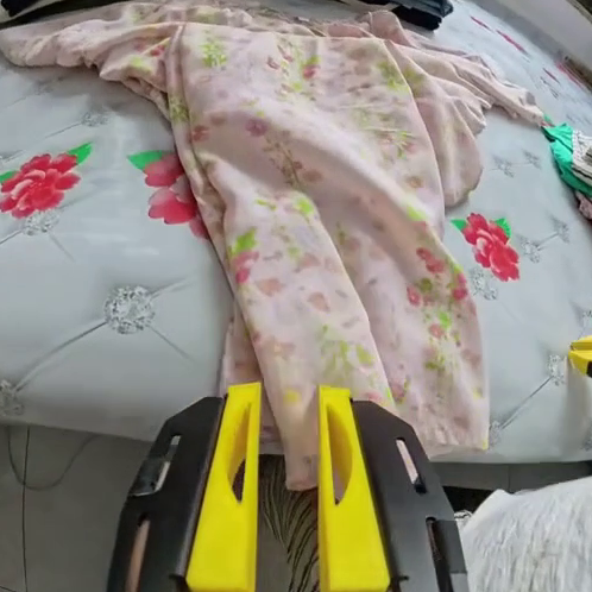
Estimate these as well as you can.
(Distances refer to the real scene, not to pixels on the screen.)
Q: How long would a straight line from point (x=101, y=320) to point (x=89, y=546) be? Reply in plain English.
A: The distance of point (x=101, y=320) from point (x=89, y=546) is about 1077 mm.
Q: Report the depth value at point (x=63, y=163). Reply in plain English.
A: The distance from the camera to point (x=63, y=163) is 272 mm.
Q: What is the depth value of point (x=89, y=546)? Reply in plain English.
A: Point (x=89, y=546) sits 752 mm from the camera.
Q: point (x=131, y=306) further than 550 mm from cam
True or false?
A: false
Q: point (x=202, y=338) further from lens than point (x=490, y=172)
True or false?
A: false
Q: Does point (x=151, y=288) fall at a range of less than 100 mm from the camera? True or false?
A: false
